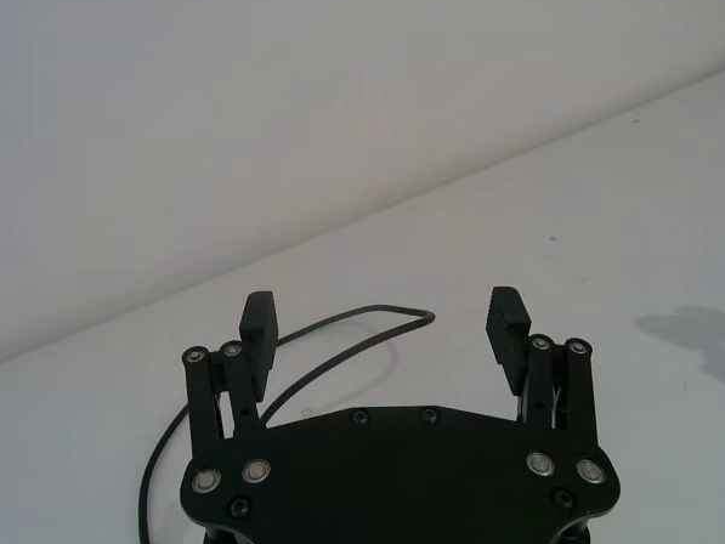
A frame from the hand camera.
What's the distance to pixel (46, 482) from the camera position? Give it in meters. Around 0.337 m.
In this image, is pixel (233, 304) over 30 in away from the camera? Nope.
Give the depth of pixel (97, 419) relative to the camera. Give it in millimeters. Roughly 380 mm.
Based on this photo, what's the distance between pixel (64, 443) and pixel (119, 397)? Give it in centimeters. About 4.9 cm, straight-line.
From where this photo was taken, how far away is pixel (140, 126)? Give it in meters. Its depth is about 0.418 m.
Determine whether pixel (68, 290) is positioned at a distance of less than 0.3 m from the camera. Nope.
